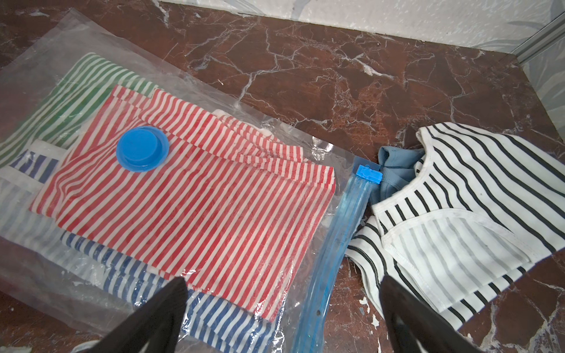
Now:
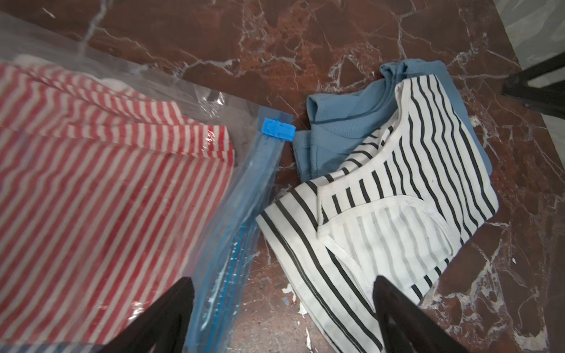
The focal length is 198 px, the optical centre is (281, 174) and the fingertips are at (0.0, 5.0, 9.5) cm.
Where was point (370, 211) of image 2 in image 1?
[420, 223]
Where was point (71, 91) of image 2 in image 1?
[241, 134]
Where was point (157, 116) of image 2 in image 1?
[288, 154]
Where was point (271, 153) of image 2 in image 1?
[364, 190]
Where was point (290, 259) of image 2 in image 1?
[369, 266]
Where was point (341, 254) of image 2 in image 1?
[401, 260]
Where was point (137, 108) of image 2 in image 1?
[278, 148]
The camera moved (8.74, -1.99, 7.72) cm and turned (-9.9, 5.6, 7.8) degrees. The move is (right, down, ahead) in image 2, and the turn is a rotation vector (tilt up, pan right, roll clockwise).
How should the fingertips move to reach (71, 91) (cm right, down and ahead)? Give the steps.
In image 1: (241, 134)
Lens distortion: small
With the camera's turn undone = (241, 134) rotated by (9.9, -5.6, -7.8) degrees = (210, 103)
Shift in x = 210 - 71 = 139 px
Pixels from centre = 210 - 281 = -71 px
Depth = (focal length * move right - pixels from centre * move ahead) / shift = (198 * 8.74 - (-71) * 7.72) / 139 = (1730.52 - (-548.12)) / 139 = 2278.64 / 139 = 16.4 cm
Right of the camera ~ -17.4 cm
Down from the camera ~ -6.5 cm
Offset = (right, down, depth) - fingertips = (-17.4, -6.5, 16.4) - (0.0, 5.0, 9.5) = (-17.4, -11.5, 6.9) cm
Between the fingers? no
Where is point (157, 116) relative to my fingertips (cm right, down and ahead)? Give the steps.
In image 1: (288, 154)
Lens distortion: small
With the camera's turn undone = (288, 154) rotated by (9.9, -5.6, -7.8) degrees = (263, 119)
Shift in x = 263 - 157 = 106 px
Pixels from centre = 263 - 281 = -18 px
Depth = (focal length * move right - pixels from centre * move ahead) / shift = (198 * 8.74 - (-18) * 7.72) / 106 = (1730.52 - (-138.96)) / 106 = 1869.48 / 106 = 17.6 cm
Right of the camera ~ -11.0 cm
Down from the camera ~ -4.9 cm
Offset = (right, down, depth) - fingertips = (-11.0, -4.9, 17.6) - (0.0, 5.0, 9.5) = (-11.0, -9.9, 8.1) cm
Between the fingers? no
